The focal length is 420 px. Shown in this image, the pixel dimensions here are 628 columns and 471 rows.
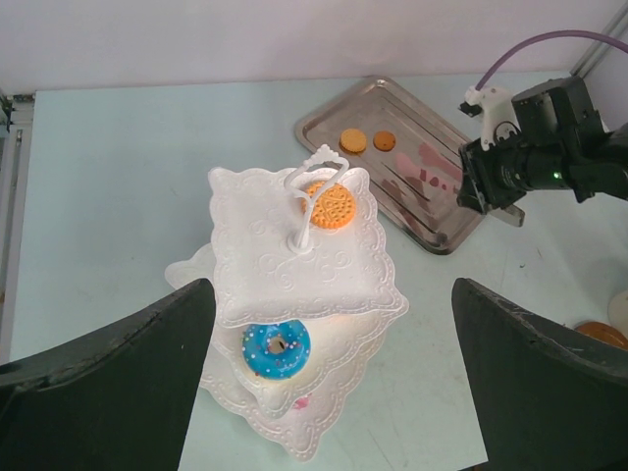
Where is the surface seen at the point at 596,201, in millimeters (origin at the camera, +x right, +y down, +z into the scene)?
(538, -65, 772)

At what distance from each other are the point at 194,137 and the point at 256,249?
440mm

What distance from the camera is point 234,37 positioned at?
2.361ft

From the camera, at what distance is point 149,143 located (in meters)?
0.708

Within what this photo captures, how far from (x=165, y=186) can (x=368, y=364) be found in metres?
0.409

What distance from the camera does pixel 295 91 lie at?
807 millimetres

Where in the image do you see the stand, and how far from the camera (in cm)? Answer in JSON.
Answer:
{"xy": [260, 235], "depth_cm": 35.8}

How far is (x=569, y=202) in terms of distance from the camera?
76.2 cm

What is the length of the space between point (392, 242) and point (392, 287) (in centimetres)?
32.9

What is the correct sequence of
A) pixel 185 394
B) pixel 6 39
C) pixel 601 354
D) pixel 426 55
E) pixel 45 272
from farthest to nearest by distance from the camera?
pixel 426 55
pixel 6 39
pixel 45 272
pixel 185 394
pixel 601 354

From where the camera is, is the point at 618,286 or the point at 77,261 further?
the point at 618,286

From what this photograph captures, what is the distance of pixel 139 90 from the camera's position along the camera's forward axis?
759 mm

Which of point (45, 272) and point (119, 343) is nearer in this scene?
point (119, 343)

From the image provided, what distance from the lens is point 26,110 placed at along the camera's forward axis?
29.06 inches

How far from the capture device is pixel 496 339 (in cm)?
10.8

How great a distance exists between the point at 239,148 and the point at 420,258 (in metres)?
0.353

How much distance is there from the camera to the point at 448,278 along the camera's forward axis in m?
0.654

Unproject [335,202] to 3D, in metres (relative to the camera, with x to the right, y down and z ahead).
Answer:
(0.019, -0.029, 0.377)
